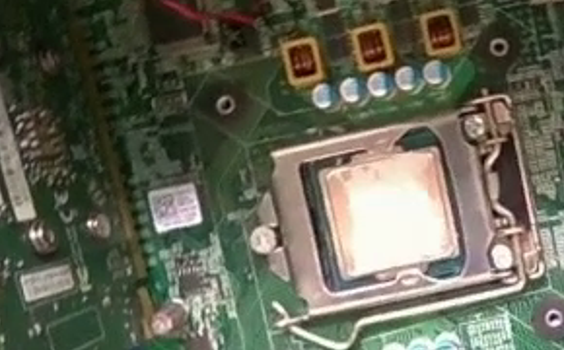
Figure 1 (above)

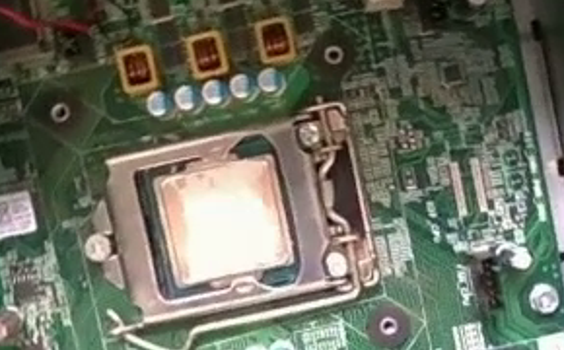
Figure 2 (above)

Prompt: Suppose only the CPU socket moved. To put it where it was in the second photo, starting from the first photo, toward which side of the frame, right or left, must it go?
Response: Left.

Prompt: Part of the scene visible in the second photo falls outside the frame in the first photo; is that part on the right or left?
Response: Right.

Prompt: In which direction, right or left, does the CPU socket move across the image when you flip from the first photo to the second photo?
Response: Left.

